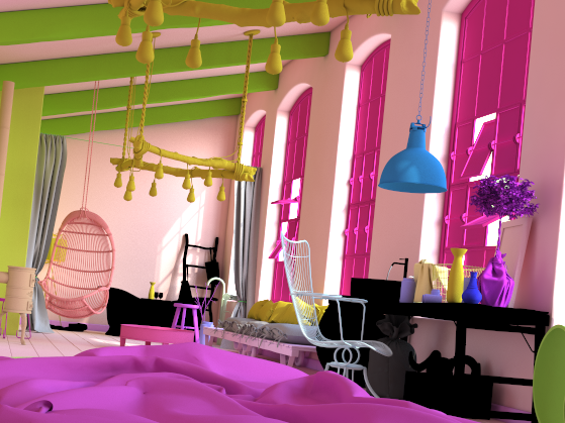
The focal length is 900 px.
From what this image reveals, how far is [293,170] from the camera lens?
1274 centimetres

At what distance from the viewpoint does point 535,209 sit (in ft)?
21.4

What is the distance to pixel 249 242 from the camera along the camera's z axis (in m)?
13.4

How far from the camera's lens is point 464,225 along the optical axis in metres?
7.49

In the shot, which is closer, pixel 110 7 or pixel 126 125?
pixel 110 7

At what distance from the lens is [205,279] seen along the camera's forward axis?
14910mm

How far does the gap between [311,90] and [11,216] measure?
4.36 m

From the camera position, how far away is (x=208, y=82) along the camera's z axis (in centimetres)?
1289

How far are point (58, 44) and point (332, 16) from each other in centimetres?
527

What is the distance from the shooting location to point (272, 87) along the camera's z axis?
519 inches

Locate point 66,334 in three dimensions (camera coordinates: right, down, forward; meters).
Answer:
(-3.01, 1.71, 12.22)

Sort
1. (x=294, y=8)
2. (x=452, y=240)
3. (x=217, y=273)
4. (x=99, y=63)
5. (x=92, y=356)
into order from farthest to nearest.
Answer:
(x=217, y=273) → (x=99, y=63) → (x=452, y=240) → (x=294, y=8) → (x=92, y=356)

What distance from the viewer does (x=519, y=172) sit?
7.27 metres

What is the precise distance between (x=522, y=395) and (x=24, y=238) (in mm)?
6698

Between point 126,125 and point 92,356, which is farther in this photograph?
point 126,125

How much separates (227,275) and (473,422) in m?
12.4

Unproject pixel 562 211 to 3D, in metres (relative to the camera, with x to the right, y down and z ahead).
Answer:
(1.91, 0.01, 6.33)

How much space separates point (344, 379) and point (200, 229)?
41.7 feet

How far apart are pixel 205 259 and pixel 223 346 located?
2431 millimetres

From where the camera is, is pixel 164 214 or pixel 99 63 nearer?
pixel 99 63

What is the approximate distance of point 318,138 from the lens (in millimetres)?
11229

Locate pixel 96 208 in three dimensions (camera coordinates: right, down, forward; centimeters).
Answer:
(-302, -5, 1443)

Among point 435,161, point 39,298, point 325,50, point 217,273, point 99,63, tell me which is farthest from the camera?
point 217,273
